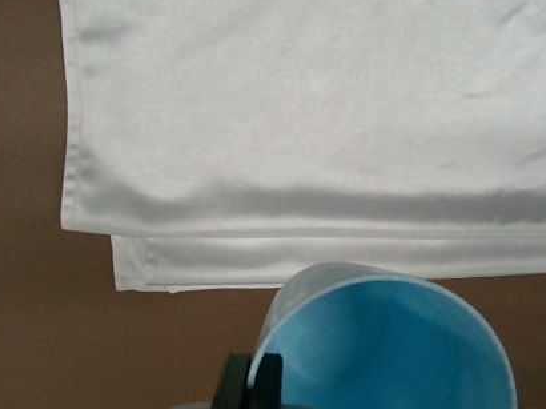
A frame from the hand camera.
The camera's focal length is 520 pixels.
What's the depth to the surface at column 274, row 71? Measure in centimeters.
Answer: 39.6 cm
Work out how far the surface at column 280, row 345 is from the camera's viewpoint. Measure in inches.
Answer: 8.9 in
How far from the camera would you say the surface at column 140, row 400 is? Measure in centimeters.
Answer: 44.9 cm
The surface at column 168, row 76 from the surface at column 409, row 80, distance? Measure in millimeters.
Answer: 186 mm
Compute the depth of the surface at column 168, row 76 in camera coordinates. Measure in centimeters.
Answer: 39.9 cm
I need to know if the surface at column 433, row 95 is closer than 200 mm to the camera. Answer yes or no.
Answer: No
